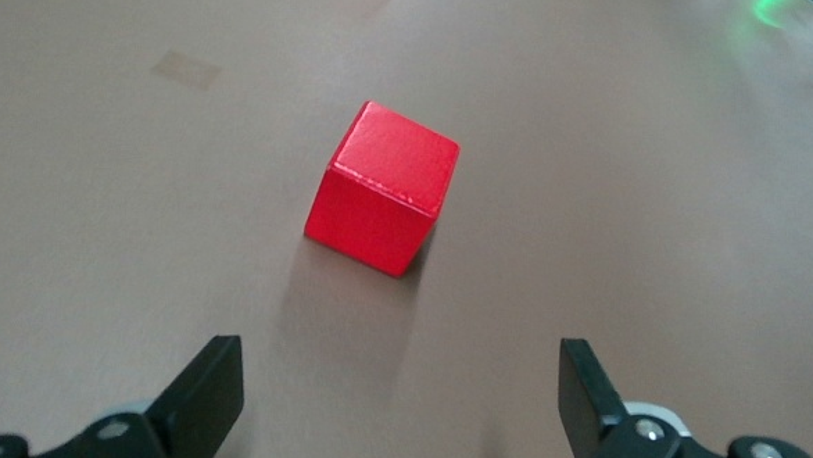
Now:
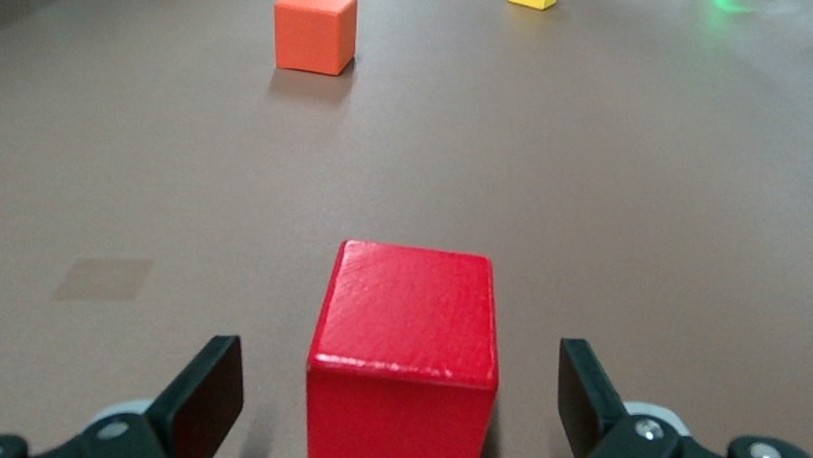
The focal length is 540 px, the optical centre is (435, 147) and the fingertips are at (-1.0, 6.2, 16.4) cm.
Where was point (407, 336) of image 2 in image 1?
[392, 172]
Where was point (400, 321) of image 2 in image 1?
[390, 161]
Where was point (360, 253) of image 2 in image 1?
[376, 111]
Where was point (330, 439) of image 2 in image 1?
[325, 217]
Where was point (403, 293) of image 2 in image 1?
[396, 146]
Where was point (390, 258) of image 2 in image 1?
[395, 122]
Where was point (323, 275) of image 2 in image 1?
[342, 121]
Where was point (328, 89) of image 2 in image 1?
out of view
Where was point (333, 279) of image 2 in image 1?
[355, 122]
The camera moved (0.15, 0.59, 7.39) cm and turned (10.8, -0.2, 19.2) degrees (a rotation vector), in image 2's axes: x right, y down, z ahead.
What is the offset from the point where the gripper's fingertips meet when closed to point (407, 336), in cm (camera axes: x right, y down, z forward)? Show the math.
Match in image 1: (392, 172)
Lens distortion: small
With the camera's turn undone = (392, 172) rotated by (-10.8, 0.2, -19.2) degrees = (421, 287)
Shift in y = 287 − 336 = -49 px
Pixels from centre = 287 − 147 = 140 px
Depth = (focal length × move down − pixels from centre × move ahead) ÷ shift = (540 × 0.59 − 140 × 7.39) ÷ (-49) = (318.6 − 1034.6) ÷ (-49) = -716 ÷ (-49) = 14.6 cm
Right of the camera = (x − centre x) × depth ÷ focal length = (407 − 435) × 14.6 ÷ 540 = -0.8 cm
Down from the camera = (y − centre y) × depth ÷ focal length = (336 − 147) × 14.6 ÷ 540 = 5.1 cm
From the fingertips = (right, down, depth) − fingertips = (-0.8, 5.1, 14.6) − (-1.0, 6.2, 16.4) = (0.2, -1.1, -1.8) cm
Is that point where the fingertips would close? maybe
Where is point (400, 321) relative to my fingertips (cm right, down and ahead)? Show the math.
Match in image 1: (390, 161)
Lens distortion: small
With the camera's turn undone = (390, 161) rotated by (-10.8, 0.2, -19.2) degrees = (415, 277)
Shift in y = 277 − 321 = -44 px
Pixels from centre = 277 − 147 = 130 px
Depth = (focal length × move down − pixels from centre × move ahead) ÷ shift = (540 × 0.59 − 130 × 7.39) ÷ (-44) = (318.6 − 960.7) ÷ (-44) = -642.1 ÷ (-44) = 14.6 cm
Right of the camera = (x − centre x) × depth ÷ focal length = (400 − 435) × 14.6 ÷ 540 = -0.9 cm
Down from the camera = (y − centre y) × depth ÷ focal length = (321 − 147) × 14.6 ÷ 540 = 4.7 cm
From the fingertips = (right, down, depth) − fingertips = (-0.9, 4.7, 14.6) − (-1.0, 6.2, 16.4) = (0.1, -1.5, -1.8) cm
Is that point where the fingertips would close? maybe
